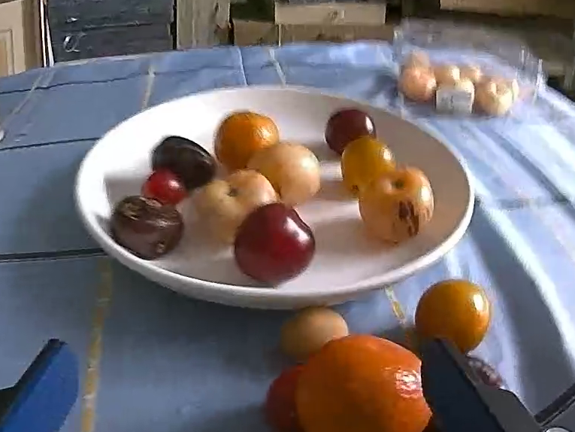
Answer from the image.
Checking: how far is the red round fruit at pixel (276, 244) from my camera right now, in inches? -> About 8.6 inches
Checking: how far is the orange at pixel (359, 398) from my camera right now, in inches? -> About 5.0 inches
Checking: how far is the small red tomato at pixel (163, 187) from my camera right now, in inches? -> About 11.1 inches
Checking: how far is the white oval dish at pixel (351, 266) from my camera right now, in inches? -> About 9.9 inches
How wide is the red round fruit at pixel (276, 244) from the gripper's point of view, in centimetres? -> About 3.9 centimetres
